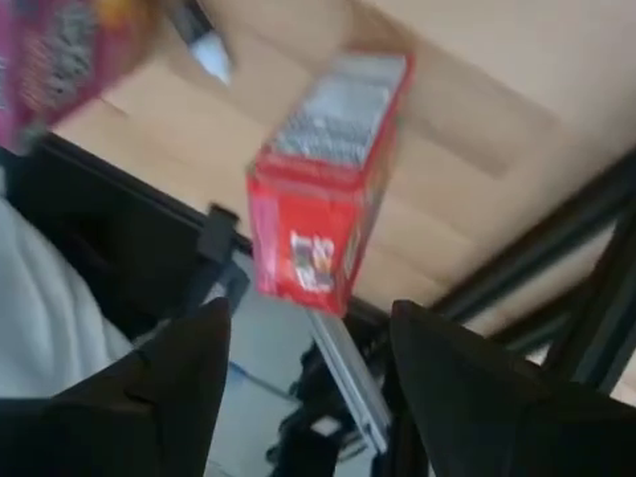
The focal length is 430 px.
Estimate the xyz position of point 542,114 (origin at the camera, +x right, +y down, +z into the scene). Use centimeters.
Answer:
(11.8, -6.5, 23.7)

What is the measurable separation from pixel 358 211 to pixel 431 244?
171 mm

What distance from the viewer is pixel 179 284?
43.1 centimetres

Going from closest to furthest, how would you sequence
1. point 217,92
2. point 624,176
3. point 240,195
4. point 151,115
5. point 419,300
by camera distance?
point 624,176, point 217,92, point 151,115, point 240,195, point 419,300

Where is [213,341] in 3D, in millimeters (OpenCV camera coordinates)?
(-21, 21, 86)

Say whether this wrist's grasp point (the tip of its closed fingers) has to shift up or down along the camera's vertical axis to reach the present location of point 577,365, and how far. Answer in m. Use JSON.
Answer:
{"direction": "down", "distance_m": 0.037}

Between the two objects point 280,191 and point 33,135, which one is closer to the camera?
point 280,191

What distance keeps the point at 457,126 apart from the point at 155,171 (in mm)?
222

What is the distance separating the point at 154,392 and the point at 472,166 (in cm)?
24.6

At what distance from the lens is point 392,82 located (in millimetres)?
209

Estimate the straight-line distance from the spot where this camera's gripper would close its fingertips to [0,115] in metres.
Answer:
0.155

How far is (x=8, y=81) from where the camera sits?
0.499 ft

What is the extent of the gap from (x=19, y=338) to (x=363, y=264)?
456 millimetres

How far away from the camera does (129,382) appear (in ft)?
0.201

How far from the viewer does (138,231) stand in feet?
1.269

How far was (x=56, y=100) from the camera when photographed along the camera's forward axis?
0.607 ft

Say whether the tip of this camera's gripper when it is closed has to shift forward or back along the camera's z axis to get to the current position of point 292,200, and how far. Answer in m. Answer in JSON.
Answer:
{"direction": "forward", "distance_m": 0.047}

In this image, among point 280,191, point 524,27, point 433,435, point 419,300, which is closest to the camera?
point 433,435

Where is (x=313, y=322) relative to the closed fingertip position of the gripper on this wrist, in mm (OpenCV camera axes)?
(-5, 50, 247)

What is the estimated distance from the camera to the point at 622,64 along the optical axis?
0.703ft

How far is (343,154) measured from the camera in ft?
0.542

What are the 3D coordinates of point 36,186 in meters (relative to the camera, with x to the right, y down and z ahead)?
(-0.270, -0.050, 0.388)

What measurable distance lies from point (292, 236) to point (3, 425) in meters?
0.137

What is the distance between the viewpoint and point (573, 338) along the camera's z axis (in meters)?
0.208

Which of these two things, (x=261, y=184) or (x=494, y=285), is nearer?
(x=261, y=184)

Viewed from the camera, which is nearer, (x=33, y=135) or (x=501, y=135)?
(x=33, y=135)

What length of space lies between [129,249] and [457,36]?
0.340 m
